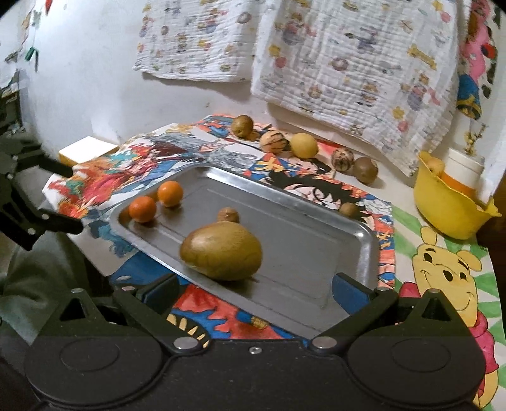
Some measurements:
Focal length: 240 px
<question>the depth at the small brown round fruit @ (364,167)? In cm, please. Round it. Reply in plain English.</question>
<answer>From the lens, the small brown round fruit @ (364,167) is about 43 centimeters away.</answer>
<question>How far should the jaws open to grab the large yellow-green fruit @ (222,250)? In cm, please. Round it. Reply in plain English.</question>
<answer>The true width of the large yellow-green fruit @ (222,250) is 7 centimeters.</answer>
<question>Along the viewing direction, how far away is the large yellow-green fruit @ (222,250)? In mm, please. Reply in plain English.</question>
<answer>The range from the camera to the large yellow-green fruit @ (222,250) is 187 millimeters.</answer>
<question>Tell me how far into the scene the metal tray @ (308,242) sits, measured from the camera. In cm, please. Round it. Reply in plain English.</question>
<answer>From the lens, the metal tray @ (308,242) is about 29 centimeters away.</answer>
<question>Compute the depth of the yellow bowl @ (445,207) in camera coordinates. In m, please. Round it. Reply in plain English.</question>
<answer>The yellow bowl @ (445,207) is at a depth of 0.31 meters.</answer>
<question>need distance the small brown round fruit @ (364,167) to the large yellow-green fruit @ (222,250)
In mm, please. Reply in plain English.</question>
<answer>The distance separating the small brown round fruit @ (364,167) and the large yellow-green fruit @ (222,250) is roughly 368 millimeters.</answer>
